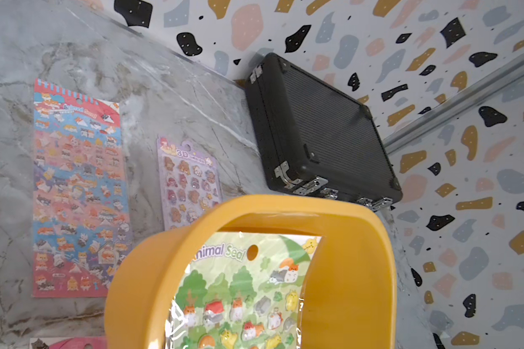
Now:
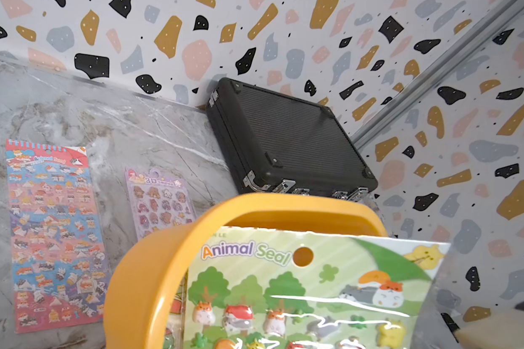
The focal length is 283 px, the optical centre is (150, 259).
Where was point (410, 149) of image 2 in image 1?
[436, 166]
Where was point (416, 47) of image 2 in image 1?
[471, 58]
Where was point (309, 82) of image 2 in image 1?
[355, 75]
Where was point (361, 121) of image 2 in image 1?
[394, 127]
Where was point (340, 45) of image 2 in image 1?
[398, 41]
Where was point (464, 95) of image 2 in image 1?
[505, 119]
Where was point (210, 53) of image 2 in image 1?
[261, 22]
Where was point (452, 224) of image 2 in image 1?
[462, 250]
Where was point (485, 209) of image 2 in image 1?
[497, 240]
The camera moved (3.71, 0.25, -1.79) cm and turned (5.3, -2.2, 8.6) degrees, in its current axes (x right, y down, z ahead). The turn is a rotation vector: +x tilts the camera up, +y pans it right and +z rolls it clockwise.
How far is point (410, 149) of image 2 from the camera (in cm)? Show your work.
Match in image 1: (436, 166)
Lens distortion: small, but non-square pixels can throw off triangulation
Depth ~ 62.8 cm
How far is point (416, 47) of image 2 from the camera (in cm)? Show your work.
Match in image 1: (471, 58)
Lens distortion: small, but non-square pixels can throw off triangulation
Depth ~ 54.3 cm
